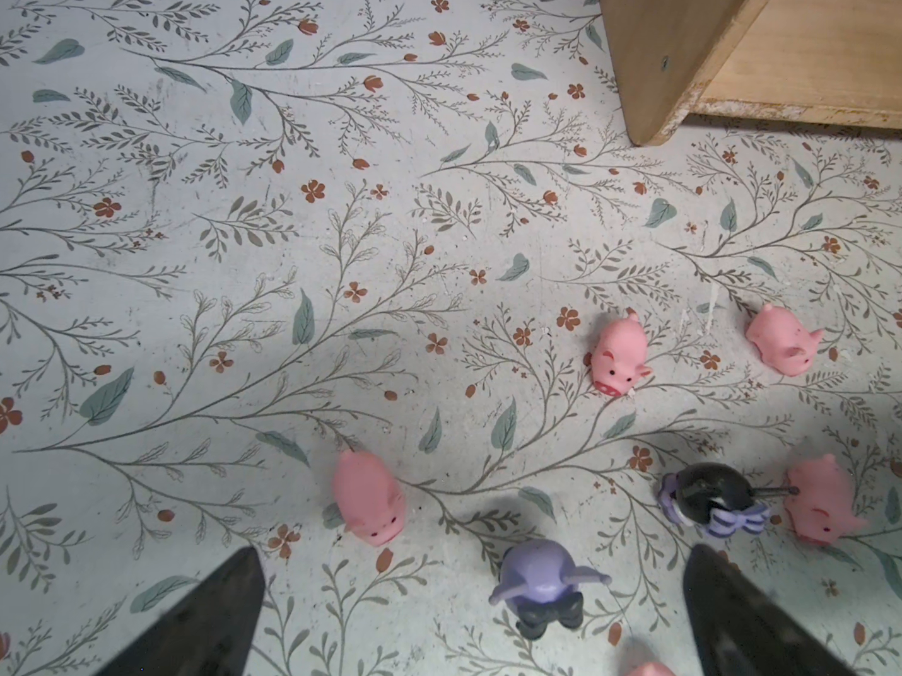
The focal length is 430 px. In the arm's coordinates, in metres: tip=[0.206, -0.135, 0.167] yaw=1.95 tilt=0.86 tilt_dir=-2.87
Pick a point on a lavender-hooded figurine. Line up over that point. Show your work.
Lavender-hooded figurine: at (542, 588)
Spot straight below the gripper: (432, 538)
Error right in the image ≈ 0.047 m
Error up in the image ≈ -0.018 m
Image right, in the arm's axes = (cos(yaw), sin(yaw)) = (cos(1.95), sin(1.95)) = (-0.370, 0.929)
Image up, in the arm's axes = (-sin(yaw), cos(yaw)) = (-0.929, -0.370)
Move = error right · image right + error up · image up = 0.047 · (-0.370, 0.929) + (-0.018) · (-0.929, -0.370) = (-0.001, 0.050) m
New position = tip + move = (0.206, -0.135) + (-0.001, 0.050) = (0.205, -0.085) m
Distance to move = √((-0.001)² + 0.050²) = 0.050 m
Already lined up (within 0.02 m)? 0.050 ≥ 0.02, so no
